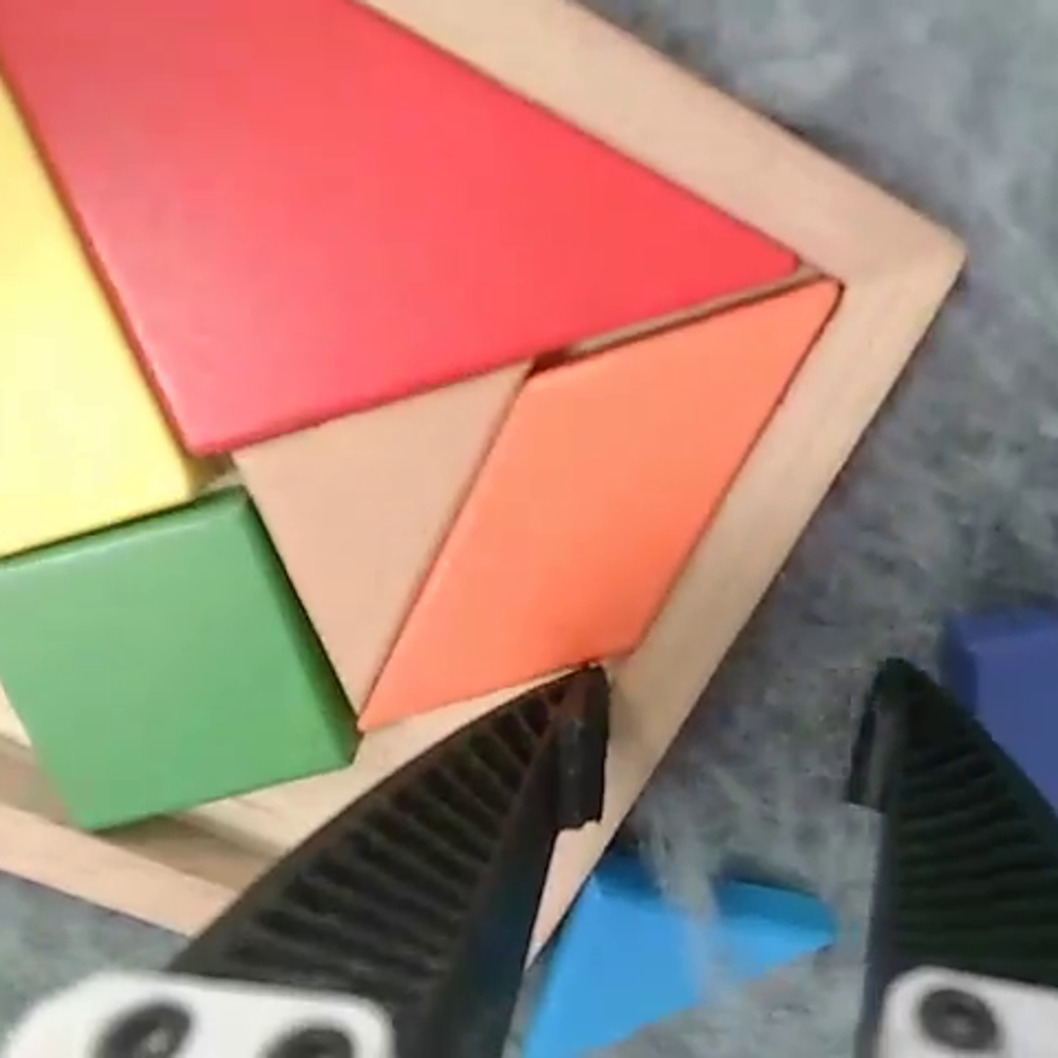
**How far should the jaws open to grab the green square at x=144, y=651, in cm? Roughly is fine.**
around 4 cm

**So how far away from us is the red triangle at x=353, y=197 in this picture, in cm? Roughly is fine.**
around 10 cm

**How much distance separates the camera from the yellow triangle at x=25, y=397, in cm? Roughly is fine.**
around 11 cm

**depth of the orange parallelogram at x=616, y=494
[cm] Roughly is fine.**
around 11 cm

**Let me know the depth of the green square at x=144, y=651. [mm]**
around 120 mm

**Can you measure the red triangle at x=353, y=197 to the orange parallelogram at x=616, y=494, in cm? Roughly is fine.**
around 4 cm

